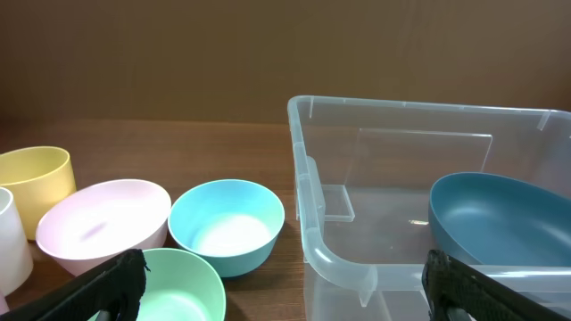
Q1. How far away from the viewer does the pink cup @ (108, 219) sit?
[a] 1.380m [b] 0.335m [c] 0.680m
A1. [b] 0.335m

Q2. The gripper must shift which way to line up with the yellow cup @ (42, 178), left or right?
[a] right [b] left
A2. [b] left

Q3. How far in front of the end effector tip, along its axis, is the yellow cup @ (42, 178)?
[a] 0.292m [b] 0.493m [c] 0.173m
A3. [c] 0.173m

Q4. What left/right and up/down correction puts the white cup @ (16, 263) dead ahead of the jaws?
[a] right: 0.239m, up: 0.122m [b] left: 0.239m, down: 0.122m [c] left: 0.239m, up: 0.122m [d] right: 0.239m, down: 0.122m
A4. [b] left: 0.239m, down: 0.122m

Q5. gripper has to go right for the pink cup @ (108, 219)?
[a] Yes [b] No
A5. [b] No

Q6. left or right of the gripper, the blue bowl @ (227, 217)?
[a] right [b] left
A6. [b] left

